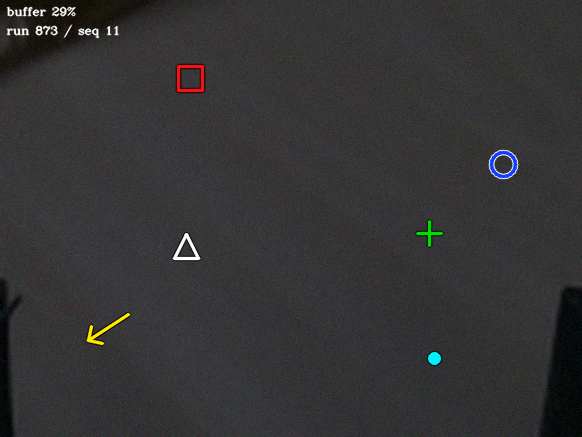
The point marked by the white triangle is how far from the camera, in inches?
7.2 inches
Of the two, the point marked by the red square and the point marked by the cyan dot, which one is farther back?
The point marked by the red square
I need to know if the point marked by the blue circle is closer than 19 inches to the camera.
Yes
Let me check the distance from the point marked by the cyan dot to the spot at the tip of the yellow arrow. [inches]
2.5 inches
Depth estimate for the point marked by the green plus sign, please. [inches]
7.5 inches
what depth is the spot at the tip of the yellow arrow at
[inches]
6.6 inches
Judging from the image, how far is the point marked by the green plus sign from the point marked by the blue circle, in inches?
1.0 inches
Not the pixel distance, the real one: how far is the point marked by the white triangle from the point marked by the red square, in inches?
1.9 inches
